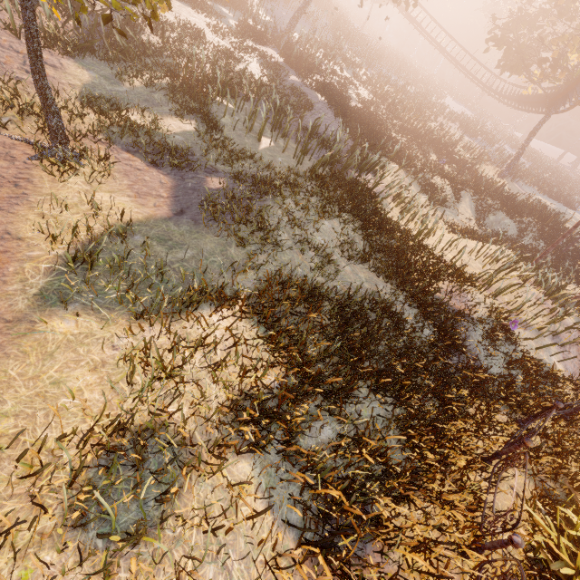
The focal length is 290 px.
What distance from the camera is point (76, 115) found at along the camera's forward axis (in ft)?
23.4

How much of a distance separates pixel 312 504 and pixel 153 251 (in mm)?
4522

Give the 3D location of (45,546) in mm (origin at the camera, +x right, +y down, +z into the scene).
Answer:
(-1969, 2071, 2338)

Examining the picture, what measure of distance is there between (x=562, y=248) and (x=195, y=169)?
25.7 metres

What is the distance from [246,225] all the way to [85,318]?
154 inches

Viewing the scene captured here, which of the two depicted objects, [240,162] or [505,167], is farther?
[505,167]

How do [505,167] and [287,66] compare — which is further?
[505,167]

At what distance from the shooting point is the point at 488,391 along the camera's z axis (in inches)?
291

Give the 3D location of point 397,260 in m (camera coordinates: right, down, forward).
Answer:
(3.64, -1.00, 9.83)

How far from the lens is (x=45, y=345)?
11.2 ft

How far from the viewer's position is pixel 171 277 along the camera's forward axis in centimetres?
464

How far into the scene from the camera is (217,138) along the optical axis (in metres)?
8.70

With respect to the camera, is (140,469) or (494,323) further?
(494,323)

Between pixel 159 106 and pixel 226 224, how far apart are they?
5904mm

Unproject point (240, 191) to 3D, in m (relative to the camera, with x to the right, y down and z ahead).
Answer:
(-1.33, -2.65, 7.82)

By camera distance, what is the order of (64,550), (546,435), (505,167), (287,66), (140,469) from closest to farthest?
1. (64,550)
2. (140,469)
3. (546,435)
4. (287,66)
5. (505,167)

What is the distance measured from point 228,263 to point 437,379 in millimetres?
5572

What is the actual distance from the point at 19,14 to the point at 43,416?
468 inches

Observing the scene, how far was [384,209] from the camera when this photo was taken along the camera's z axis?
11.9m

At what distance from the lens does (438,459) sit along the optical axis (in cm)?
516

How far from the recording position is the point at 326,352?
5086mm

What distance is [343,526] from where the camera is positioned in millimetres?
3404

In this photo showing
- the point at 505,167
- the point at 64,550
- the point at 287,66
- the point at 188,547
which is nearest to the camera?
the point at 64,550
